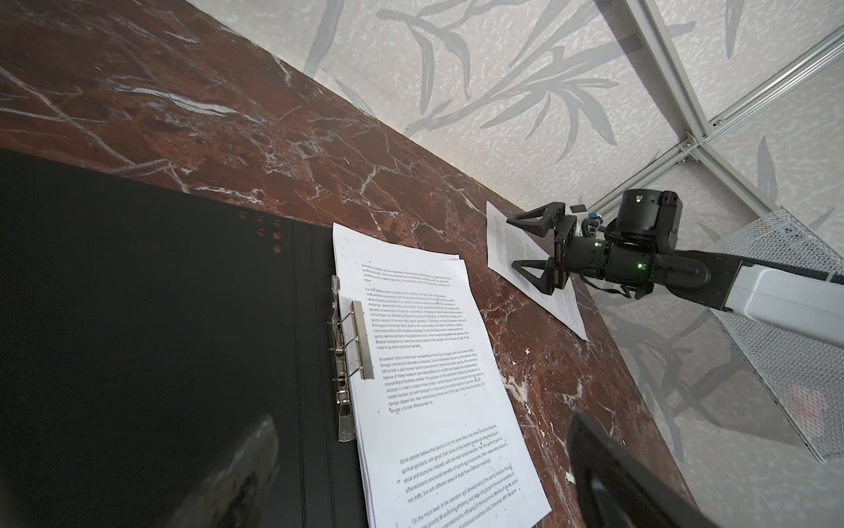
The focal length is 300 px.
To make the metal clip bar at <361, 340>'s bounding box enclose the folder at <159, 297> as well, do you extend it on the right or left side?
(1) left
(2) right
1
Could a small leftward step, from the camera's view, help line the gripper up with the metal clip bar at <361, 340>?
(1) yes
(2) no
1
